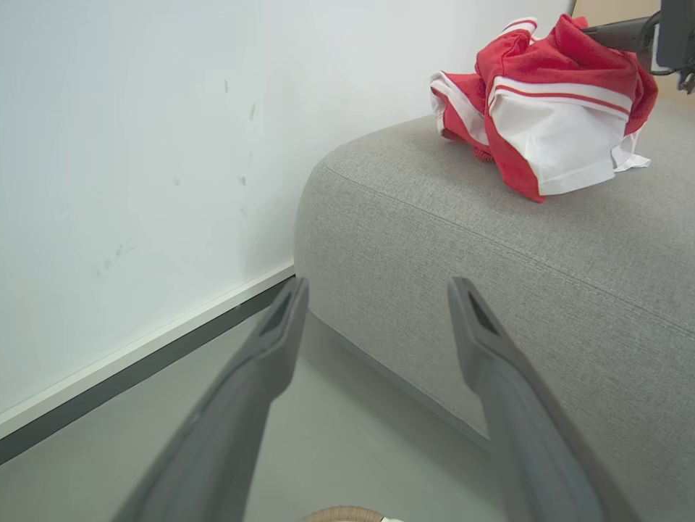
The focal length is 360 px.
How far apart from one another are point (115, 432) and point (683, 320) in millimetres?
643

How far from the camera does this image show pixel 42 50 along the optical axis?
327 mm

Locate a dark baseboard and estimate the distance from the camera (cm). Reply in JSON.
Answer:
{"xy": [100, 391], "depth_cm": 49.3}

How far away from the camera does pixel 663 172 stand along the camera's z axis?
382 millimetres

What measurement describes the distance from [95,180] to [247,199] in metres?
0.196

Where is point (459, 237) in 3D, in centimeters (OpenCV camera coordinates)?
(10.9, -2.3, 33.1)

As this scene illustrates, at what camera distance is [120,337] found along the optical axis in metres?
0.491

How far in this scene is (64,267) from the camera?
0.411 metres

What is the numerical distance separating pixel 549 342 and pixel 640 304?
7.6 centimetres

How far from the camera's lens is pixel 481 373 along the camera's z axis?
8.5cm

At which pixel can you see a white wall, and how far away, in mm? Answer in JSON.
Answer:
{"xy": [93, 146], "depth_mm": 387}

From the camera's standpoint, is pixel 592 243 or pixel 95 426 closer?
pixel 592 243

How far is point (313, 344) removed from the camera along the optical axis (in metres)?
0.604

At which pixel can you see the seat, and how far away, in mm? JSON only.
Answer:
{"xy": [562, 275], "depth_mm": 283}

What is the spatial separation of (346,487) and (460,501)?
14.7 cm

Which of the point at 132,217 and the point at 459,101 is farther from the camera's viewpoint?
the point at 132,217

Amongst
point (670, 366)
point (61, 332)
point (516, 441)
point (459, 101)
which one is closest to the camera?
point (516, 441)

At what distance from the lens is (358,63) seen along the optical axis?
600 millimetres

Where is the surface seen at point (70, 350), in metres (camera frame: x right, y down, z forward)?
(-0.347, 0.112, 0.450)

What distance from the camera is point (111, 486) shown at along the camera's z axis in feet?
1.371
